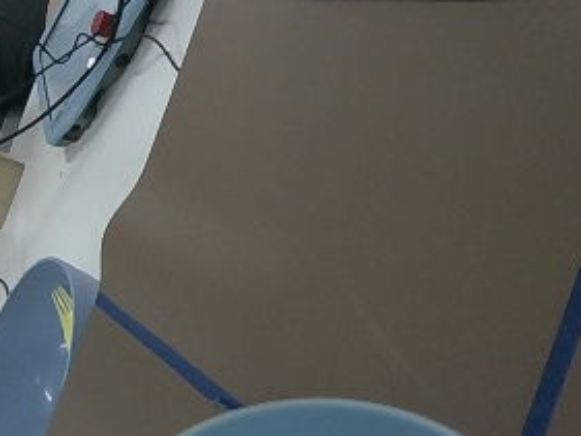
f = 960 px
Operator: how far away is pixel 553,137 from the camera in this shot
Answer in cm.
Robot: 38.3 cm
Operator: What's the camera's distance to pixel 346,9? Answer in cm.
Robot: 52.8 cm
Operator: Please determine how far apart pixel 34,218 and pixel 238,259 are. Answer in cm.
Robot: 66.6 cm
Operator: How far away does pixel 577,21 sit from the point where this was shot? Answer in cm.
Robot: 38.9 cm
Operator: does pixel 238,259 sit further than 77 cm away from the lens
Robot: No
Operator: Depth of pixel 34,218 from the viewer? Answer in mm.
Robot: 1150 mm
